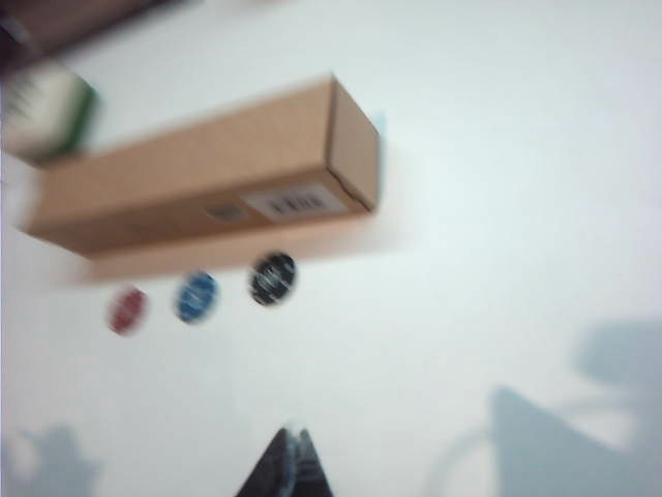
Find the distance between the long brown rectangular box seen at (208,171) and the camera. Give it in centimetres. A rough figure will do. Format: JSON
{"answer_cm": 30}
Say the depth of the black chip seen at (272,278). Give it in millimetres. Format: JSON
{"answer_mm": 321}
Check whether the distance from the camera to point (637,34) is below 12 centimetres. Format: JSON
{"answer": false}
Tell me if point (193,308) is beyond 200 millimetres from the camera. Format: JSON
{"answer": true}
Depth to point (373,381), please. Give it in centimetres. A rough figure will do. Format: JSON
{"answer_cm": 26}
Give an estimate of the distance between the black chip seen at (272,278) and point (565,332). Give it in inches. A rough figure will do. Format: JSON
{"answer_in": 7}
